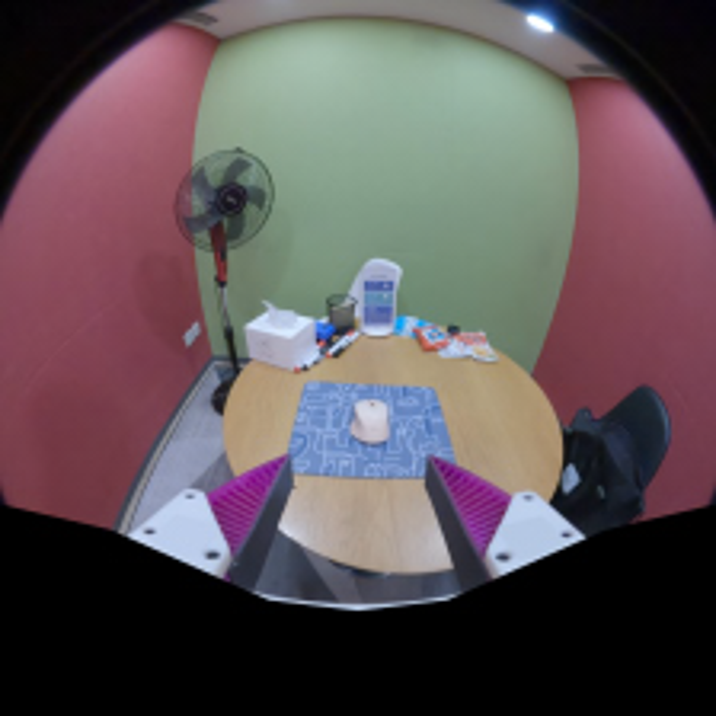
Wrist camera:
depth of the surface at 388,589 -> 78 centimeters
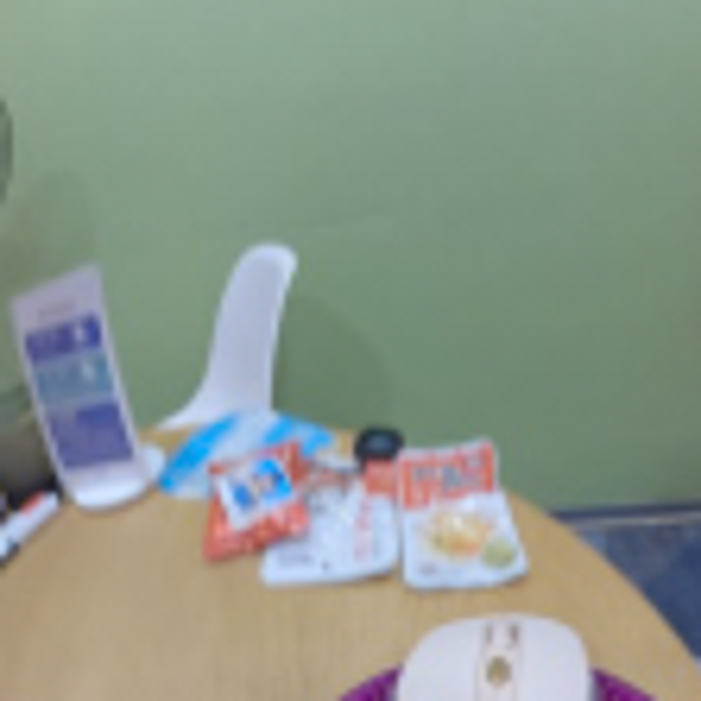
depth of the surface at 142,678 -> 29 centimeters
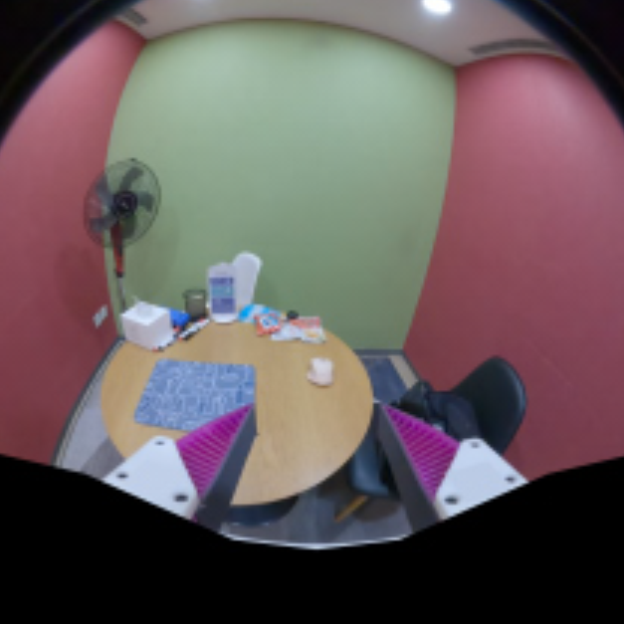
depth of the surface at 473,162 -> 123 centimeters
